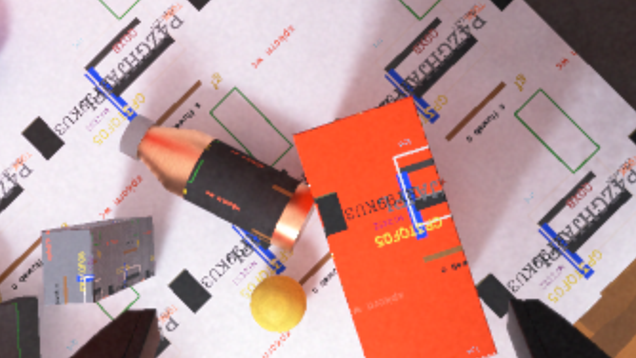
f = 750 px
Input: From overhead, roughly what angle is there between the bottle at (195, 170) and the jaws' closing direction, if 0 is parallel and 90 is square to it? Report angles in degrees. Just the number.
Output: 28
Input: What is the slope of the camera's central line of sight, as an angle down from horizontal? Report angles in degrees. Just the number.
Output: 85
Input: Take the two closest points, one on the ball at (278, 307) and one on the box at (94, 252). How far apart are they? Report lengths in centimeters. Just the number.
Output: 7
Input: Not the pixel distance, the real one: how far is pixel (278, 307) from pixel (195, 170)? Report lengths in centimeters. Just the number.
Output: 11
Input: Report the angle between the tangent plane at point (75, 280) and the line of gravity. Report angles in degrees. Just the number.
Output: 90
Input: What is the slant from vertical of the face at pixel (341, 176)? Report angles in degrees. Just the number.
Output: 90
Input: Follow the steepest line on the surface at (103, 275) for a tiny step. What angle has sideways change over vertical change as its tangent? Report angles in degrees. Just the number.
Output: 0
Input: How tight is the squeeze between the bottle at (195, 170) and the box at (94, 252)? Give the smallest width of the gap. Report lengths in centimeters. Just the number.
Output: 3
